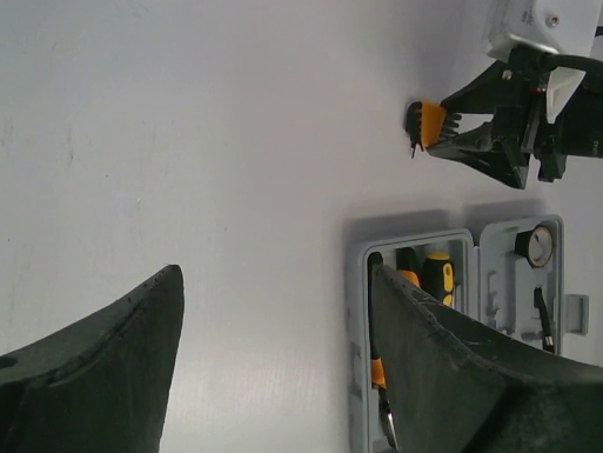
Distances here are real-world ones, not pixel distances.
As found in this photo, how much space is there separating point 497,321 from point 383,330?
13.78 inches

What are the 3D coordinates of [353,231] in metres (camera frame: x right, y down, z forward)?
(0.040, 0.004, 0.361)

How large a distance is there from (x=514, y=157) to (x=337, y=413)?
0.23 metres

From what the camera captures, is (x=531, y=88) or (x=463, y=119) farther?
(x=463, y=119)

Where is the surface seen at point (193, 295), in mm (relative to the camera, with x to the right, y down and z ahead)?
(-72, 46, 301)

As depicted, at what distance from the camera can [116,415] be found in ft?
0.29

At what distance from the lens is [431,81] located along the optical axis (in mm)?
389

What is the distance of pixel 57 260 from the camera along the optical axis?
0.848ft

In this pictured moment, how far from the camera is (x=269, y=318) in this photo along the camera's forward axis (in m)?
0.33

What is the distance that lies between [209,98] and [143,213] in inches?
3.39

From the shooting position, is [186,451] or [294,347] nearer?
[186,451]

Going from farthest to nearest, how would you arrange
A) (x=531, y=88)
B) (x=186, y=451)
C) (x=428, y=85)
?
1. (x=428, y=85)
2. (x=186, y=451)
3. (x=531, y=88)

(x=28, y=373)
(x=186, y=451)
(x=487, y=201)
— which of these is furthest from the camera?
(x=487, y=201)

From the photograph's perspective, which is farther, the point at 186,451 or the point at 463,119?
the point at 463,119

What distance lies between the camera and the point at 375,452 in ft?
1.24

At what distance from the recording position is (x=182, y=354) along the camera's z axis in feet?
0.99

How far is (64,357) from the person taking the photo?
76mm

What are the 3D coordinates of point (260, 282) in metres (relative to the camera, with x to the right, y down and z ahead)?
(-0.029, 0.040, 0.324)

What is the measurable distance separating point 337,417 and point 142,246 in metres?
0.21

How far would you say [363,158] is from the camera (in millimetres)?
360

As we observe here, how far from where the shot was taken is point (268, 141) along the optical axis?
12.54 inches

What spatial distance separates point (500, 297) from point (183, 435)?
12.13 inches

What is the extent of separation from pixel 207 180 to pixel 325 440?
22.4 cm
